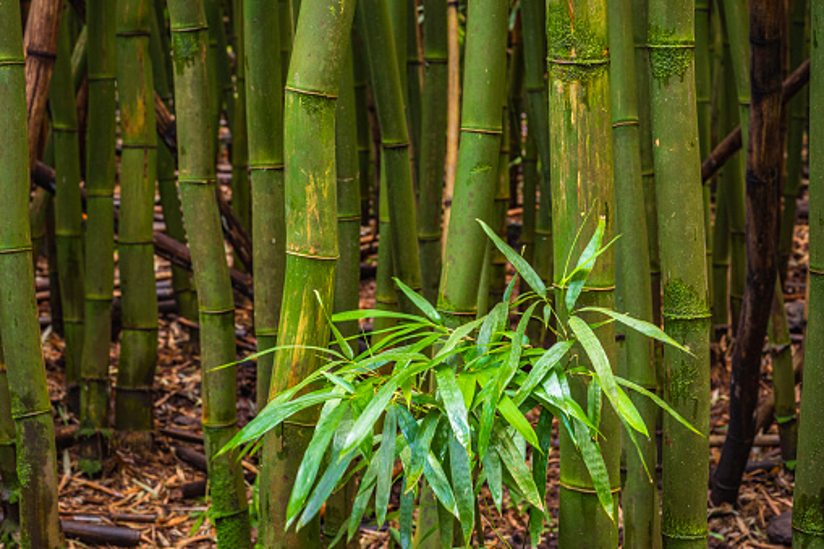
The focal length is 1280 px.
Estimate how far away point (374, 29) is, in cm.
215.8
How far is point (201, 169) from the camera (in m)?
2.133
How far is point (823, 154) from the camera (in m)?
2.014
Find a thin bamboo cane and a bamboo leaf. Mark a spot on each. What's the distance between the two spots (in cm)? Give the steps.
Thin bamboo cane: at (68, 209), depth ≈ 300.9 cm
Bamboo leaf: at (314, 455), depth ≈ 160.5 cm
Offset across the image ≈ 78.3 cm
Depth offset = 300.9 − 160.5 = 140.4 cm
Distance = √(offset across the image² + depth offset²) = √(78.3² + 140.4²) = 160.8 cm
